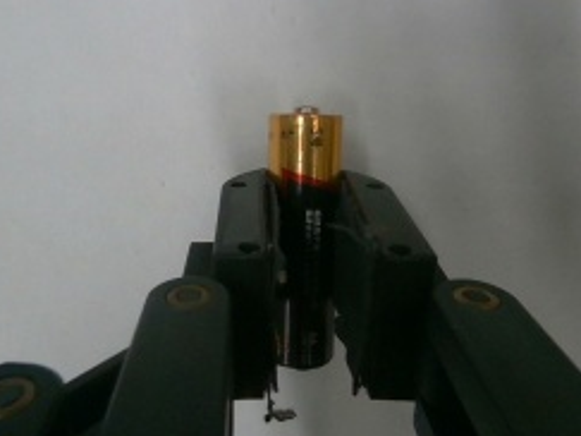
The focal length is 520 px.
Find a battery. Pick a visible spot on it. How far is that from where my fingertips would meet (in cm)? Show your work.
Where the fingertips would meet: at (291, 219), depth ≈ 11.2 cm
Battery: at (304, 132), depth ≈ 8.8 cm
Ahead = object depth - fingertip depth = 8.8 - 11.2 = -2.4 cm
Right of the fingertips ≈ 0.0 cm
Down from the fingertips ≈ -1.6 cm
Distance = √(ahead² + right² + down²) = √((-2.4)² + 0.0² + (-1.6)²) = 2.9 cm
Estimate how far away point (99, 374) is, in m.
0.066
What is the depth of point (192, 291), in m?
0.071
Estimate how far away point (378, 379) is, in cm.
7.5
